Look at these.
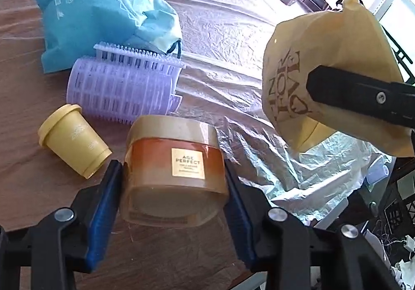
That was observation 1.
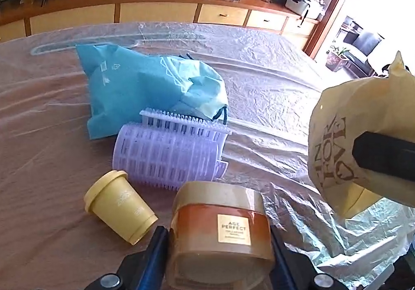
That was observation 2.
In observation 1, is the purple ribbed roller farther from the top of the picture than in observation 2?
No
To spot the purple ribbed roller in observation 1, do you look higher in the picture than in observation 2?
Yes
